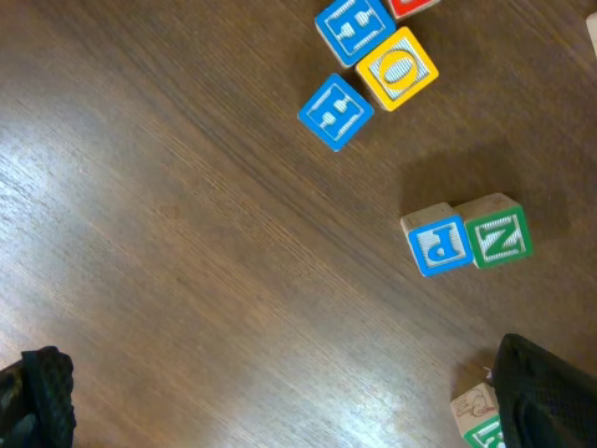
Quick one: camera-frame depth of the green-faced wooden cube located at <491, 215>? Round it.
22 cm
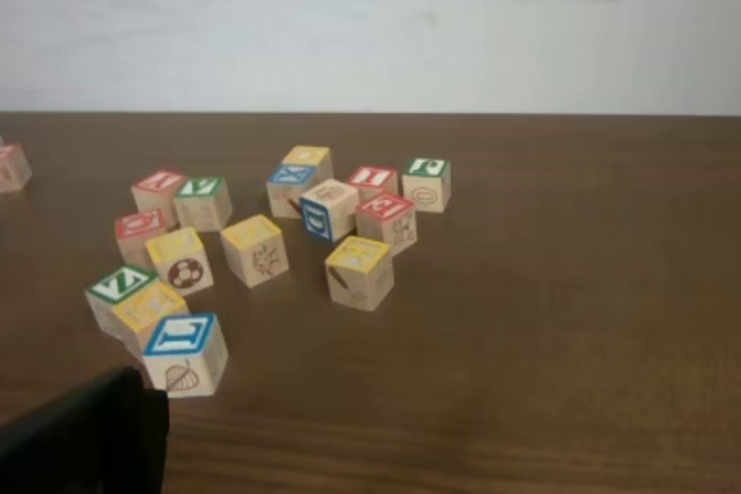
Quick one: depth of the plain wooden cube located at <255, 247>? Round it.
39 cm
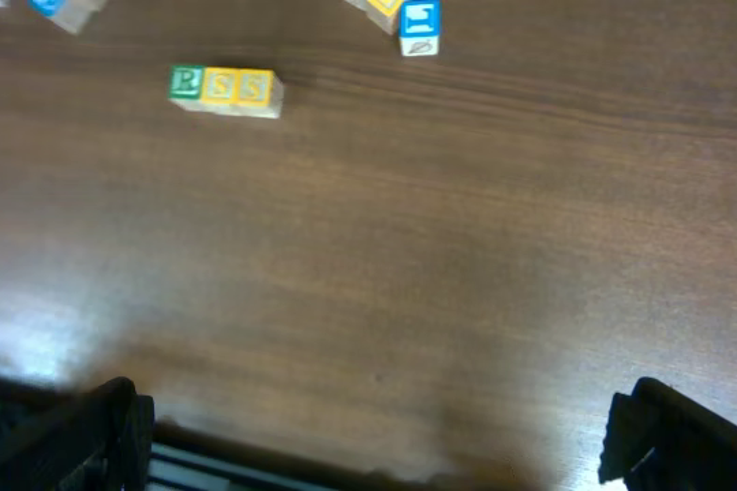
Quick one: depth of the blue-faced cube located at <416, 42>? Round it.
36 cm
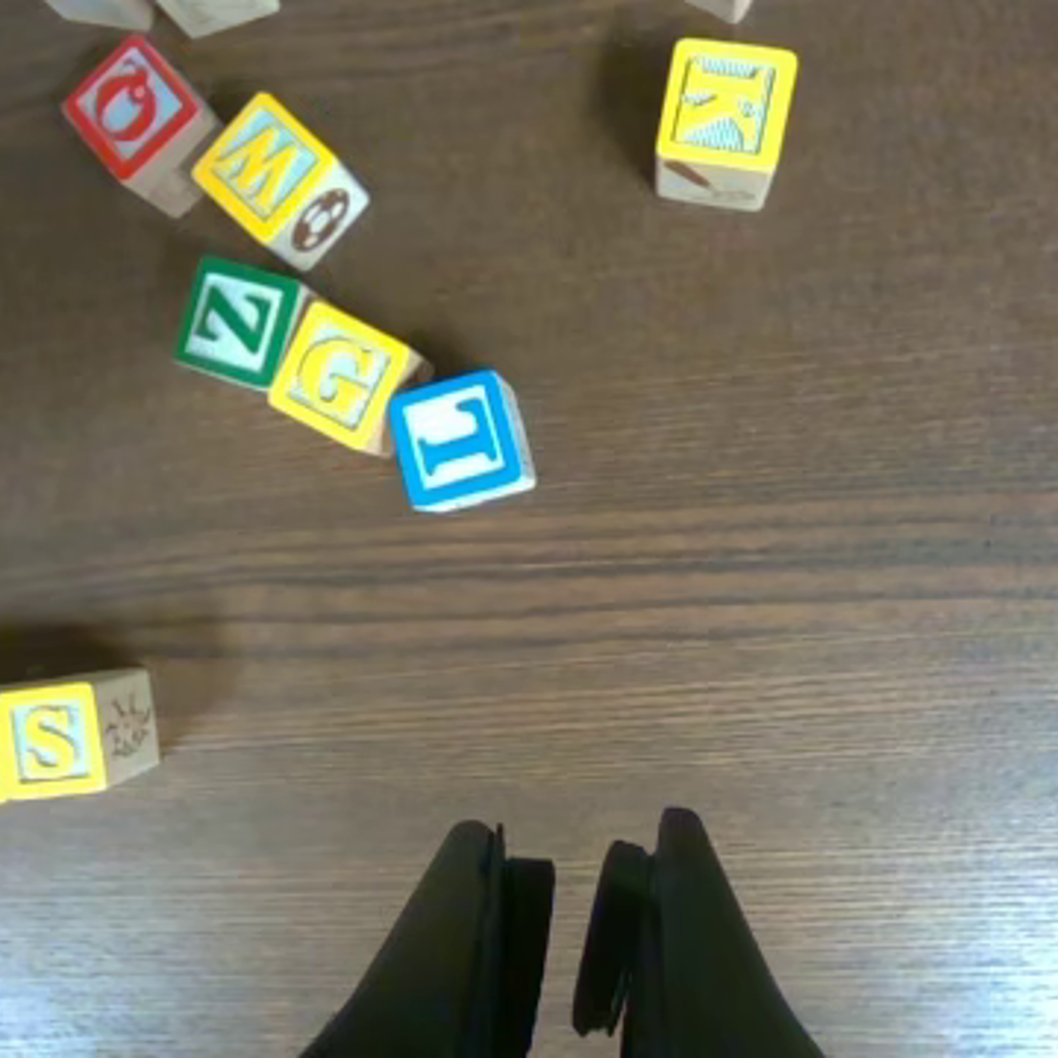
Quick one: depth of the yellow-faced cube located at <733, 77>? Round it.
24 cm
